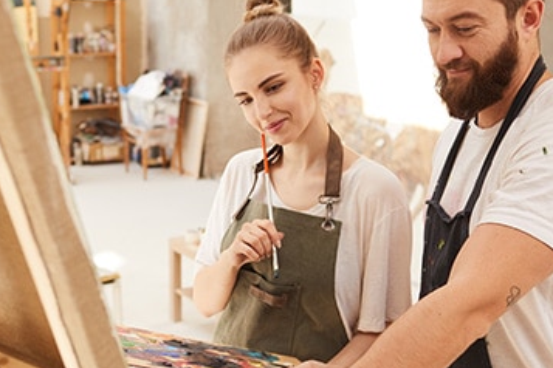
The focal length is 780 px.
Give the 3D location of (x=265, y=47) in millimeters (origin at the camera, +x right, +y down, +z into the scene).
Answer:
(-23, -279, 1617)

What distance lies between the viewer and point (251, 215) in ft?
5.56

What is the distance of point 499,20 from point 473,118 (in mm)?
221

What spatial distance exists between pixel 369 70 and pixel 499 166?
384cm

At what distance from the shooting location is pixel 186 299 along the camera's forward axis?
477cm

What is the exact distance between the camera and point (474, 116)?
4.96 ft

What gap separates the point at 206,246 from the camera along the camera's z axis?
1762 millimetres

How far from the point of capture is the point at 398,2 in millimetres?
4862

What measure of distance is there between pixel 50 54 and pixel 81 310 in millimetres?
8383

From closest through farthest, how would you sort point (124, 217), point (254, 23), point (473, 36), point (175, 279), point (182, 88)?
point (473, 36)
point (254, 23)
point (175, 279)
point (124, 217)
point (182, 88)

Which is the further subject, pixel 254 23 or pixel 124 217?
pixel 124 217

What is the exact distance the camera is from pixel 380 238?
153 cm

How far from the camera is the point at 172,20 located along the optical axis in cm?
854

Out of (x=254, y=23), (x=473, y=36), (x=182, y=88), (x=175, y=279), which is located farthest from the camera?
(x=182, y=88)

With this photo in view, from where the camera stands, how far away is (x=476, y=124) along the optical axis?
1543 millimetres

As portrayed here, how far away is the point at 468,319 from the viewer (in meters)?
1.13

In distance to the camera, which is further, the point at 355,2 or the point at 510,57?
the point at 355,2

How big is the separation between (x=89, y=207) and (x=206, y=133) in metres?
1.72

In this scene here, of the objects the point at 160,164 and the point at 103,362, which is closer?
the point at 103,362

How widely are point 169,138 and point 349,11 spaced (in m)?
3.48

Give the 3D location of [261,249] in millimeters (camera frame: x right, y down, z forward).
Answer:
(-31, 129, 1531)

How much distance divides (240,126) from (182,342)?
6931 millimetres

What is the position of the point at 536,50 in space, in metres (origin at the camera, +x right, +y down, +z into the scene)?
(0.45, -0.23, 1.43)
